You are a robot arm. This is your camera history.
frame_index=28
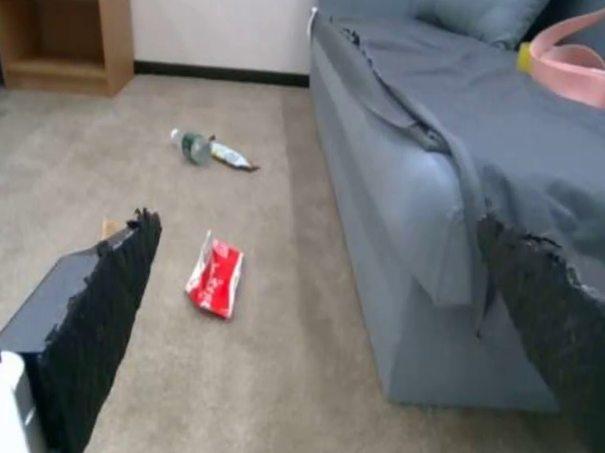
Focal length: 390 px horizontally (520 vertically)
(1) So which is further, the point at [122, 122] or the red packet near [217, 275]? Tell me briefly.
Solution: Farther: the point at [122, 122]
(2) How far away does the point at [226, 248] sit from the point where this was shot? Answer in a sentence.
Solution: Its depth is about 82 cm.
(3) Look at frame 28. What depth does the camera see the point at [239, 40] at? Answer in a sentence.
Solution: It's 180 cm away.
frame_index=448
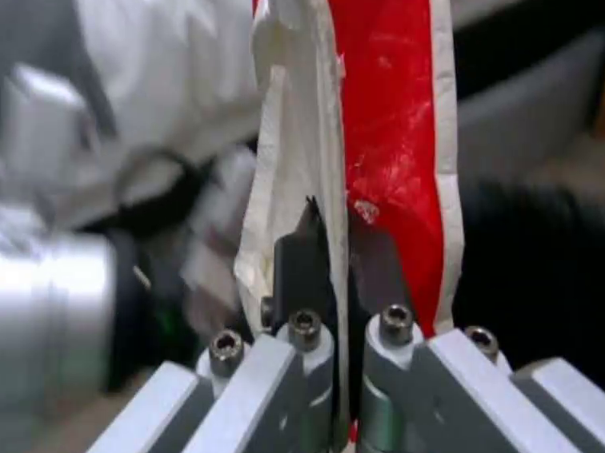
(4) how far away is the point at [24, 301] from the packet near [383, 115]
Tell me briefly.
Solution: About 17 cm, straight-line.
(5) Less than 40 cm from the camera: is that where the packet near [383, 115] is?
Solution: Yes
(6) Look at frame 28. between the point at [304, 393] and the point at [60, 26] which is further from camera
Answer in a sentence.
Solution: The point at [60, 26] is further away.
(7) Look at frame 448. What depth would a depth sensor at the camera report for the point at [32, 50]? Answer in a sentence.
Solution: That's 48 cm.
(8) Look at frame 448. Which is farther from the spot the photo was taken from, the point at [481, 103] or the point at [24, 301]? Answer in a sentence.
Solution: The point at [481, 103] is further.
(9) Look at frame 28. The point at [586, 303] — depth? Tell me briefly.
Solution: Roughly 8 cm.
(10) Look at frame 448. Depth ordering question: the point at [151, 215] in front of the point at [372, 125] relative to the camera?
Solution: No
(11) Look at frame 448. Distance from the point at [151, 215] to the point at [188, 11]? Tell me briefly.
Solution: Close to 28 cm.
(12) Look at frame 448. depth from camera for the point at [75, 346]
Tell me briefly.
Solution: Depth: 18 cm.
